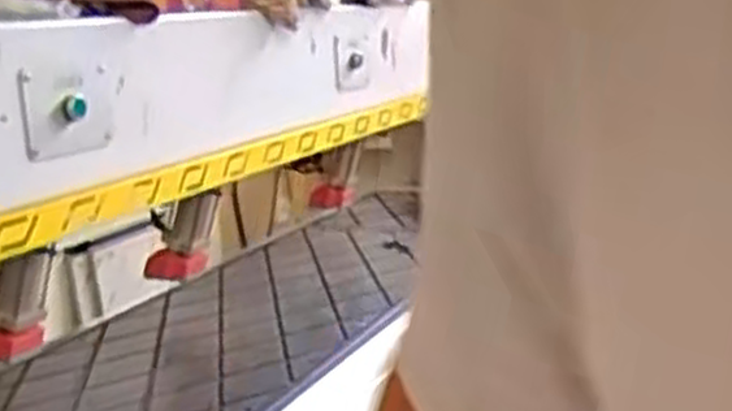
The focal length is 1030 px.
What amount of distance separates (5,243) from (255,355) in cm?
43.7

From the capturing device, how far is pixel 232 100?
59.64 inches

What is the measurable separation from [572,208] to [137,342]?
1306 mm

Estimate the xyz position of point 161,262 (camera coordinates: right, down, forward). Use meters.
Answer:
(-0.328, 0.091, 1.651)

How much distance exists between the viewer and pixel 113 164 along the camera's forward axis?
1.258 metres

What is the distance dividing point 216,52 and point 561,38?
4.160ft

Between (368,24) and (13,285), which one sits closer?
(13,285)

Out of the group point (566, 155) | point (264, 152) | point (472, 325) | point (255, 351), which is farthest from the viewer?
point (264, 152)

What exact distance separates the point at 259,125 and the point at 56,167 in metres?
0.475

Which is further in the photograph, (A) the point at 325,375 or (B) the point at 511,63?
(A) the point at 325,375

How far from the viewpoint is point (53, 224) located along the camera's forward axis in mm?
1160

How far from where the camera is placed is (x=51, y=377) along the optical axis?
4.568ft

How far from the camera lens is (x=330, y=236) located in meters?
2.105

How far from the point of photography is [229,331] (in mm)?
1550

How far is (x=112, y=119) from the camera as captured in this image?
4.116 feet

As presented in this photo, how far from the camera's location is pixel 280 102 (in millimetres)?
1656

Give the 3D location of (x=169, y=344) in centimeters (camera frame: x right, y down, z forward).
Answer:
(-29.2, 20.6, 152.3)

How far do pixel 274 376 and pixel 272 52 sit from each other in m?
0.554

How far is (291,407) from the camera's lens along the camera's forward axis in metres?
1.262

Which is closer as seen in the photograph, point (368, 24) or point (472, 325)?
point (472, 325)

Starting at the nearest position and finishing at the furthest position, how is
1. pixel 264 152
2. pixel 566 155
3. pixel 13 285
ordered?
1. pixel 566 155
2. pixel 13 285
3. pixel 264 152

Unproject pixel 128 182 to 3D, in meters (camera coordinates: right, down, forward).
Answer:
(-0.297, -0.028, 1.287)

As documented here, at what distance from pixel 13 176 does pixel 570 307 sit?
0.903 meters
